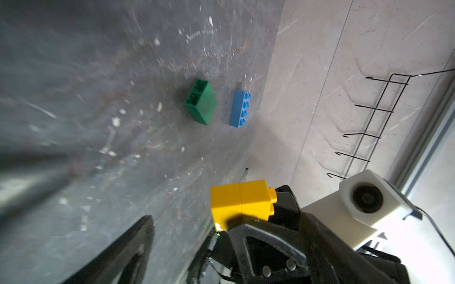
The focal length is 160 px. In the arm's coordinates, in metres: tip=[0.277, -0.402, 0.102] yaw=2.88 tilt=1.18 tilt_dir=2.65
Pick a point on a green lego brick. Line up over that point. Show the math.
Green lego brick: pixel (202, 102)
Where the gripper would land: (125, 178)
Error right in the picture: about 0.085 m
Error up in the picture: about 0.022 m
Picture right, in the arm's axes = (cos(yaw), sin(yaw)) = (cos(2.88), sin(2.88)) = (-0.966, 0.259)
Picture up, in the arm's axes = (-sin(yaw), cos(yaw)) = (-0.259, -0.966)
Move = error right * picture right + error up * picture up = 0.085 * (-0.966, 0.259) + 0.022 * (-0.259, -0.966) = (-0.088, 0.001) m
Target = tip + move = (0.277, -0.402) + (-0.088, 0.001) = (0.189, -0.401) m
Length of the move = sqrt((-0.088)^2 + 0.001^2) = 0.088 m
Lined up before moving (within 0.02 m)? 0.088 >= 0.02, so no
